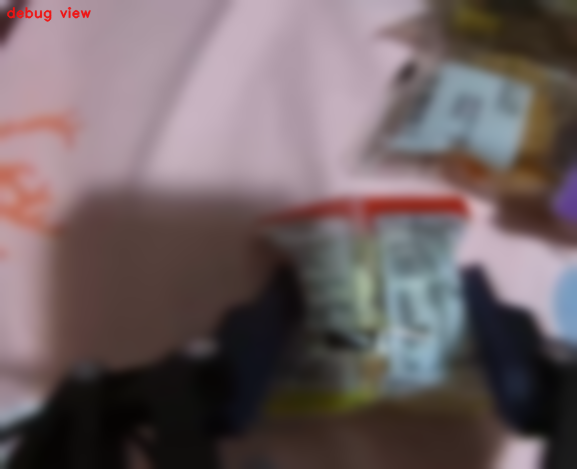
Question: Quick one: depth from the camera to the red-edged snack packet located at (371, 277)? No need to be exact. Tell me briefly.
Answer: Maybe 10 centimeters.

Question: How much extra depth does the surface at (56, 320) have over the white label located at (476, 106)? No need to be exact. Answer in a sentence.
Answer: The gap is 4 centimeters.

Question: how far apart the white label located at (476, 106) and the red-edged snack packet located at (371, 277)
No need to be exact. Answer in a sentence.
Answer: It comes to 6 centimeters.

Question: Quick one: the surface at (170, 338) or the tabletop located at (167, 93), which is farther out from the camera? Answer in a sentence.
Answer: The tabletop located at (167, 93) is deeper.

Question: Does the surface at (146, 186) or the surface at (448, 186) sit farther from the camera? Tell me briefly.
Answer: Probably the surface at (146, 186).

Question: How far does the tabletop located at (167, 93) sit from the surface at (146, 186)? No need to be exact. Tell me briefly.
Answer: About 4 centimeters, straight-line.

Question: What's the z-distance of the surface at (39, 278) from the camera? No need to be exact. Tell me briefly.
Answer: Estimated at 15 centimeters.

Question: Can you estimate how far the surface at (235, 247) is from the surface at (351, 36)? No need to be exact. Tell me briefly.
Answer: 10 centimeters or so.

